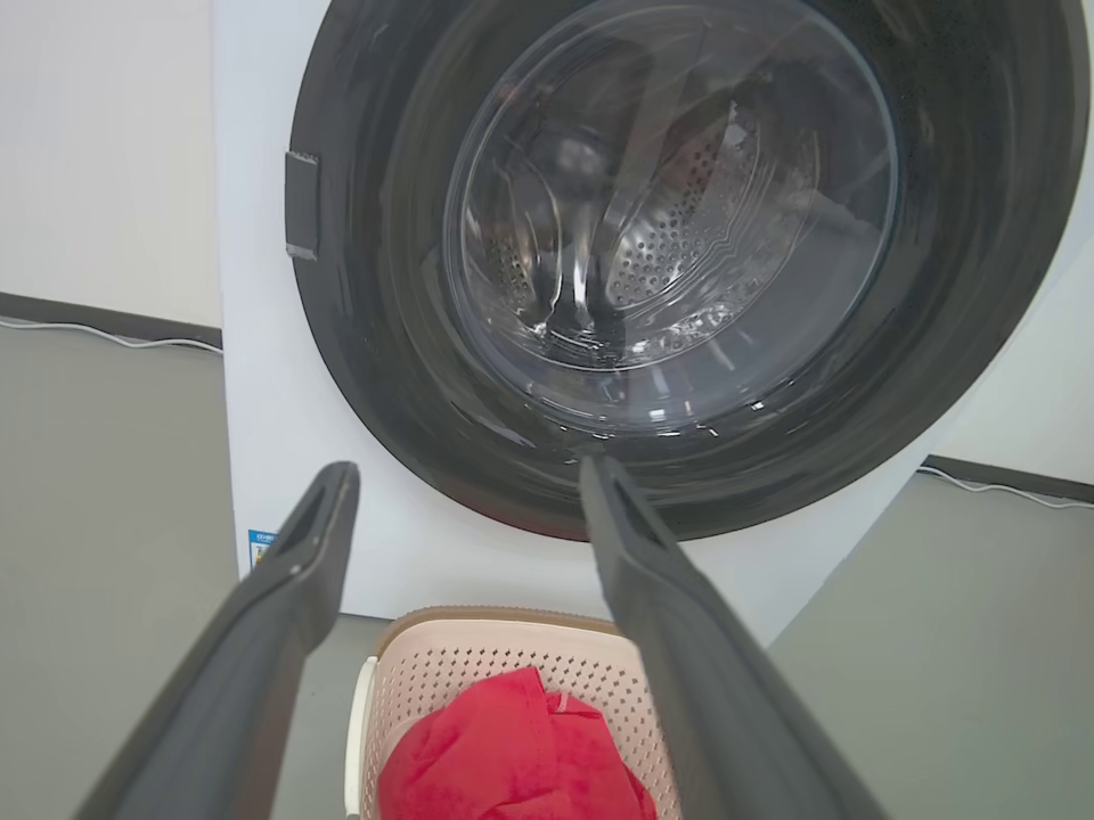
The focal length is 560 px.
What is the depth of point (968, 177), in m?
0.307
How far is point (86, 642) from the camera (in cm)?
52.3
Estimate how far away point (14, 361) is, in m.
0.854
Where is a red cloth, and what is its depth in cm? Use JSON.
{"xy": [507, 755], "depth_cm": 42.7}
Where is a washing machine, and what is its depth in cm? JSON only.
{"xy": [659, 235], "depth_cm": 39.3}
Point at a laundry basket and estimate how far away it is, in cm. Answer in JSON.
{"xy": [451, 645], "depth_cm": 47.7}
